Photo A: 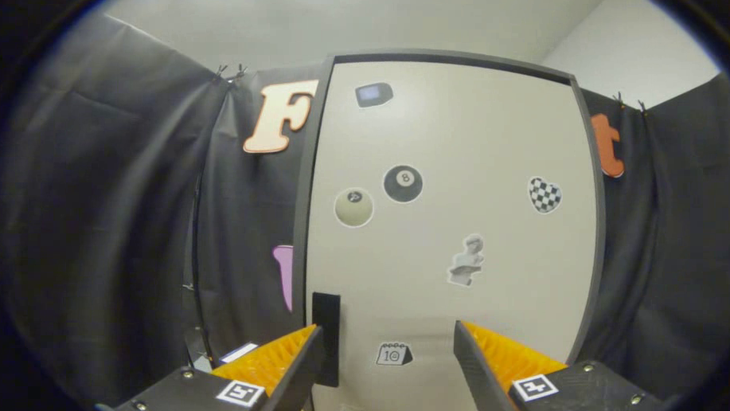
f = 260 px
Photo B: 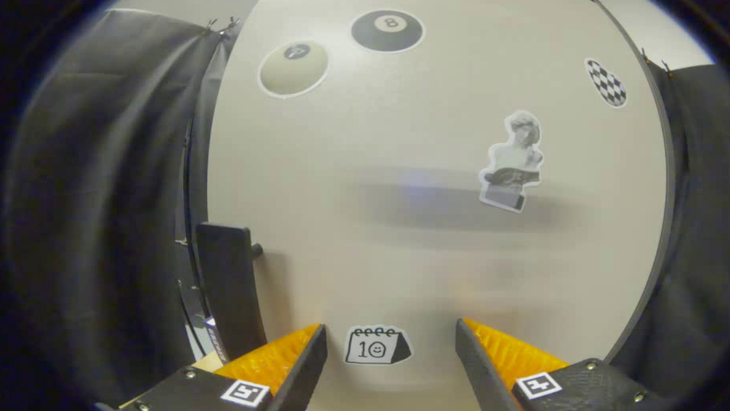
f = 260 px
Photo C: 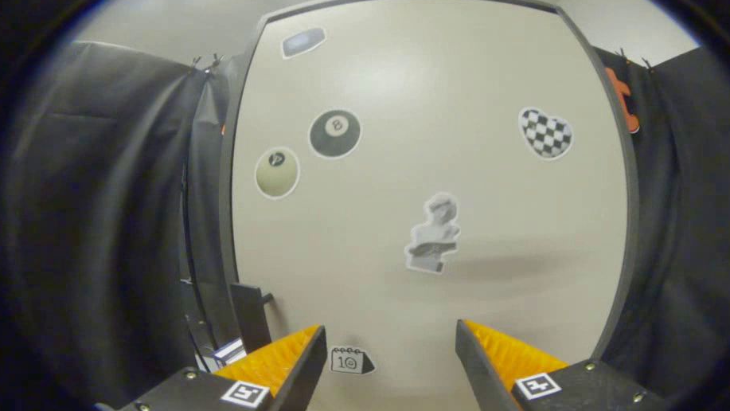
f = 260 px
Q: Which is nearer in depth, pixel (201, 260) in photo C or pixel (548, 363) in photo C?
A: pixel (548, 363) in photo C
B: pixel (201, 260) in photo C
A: A: pixel (548, 363) in photo C
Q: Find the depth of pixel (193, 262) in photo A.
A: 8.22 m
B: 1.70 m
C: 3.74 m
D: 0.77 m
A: D: 0.77 m
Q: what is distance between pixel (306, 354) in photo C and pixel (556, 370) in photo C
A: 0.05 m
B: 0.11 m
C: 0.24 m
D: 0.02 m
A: B: 0.11 m
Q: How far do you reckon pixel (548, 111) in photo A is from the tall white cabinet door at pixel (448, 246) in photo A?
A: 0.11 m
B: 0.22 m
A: B: 0.22 m
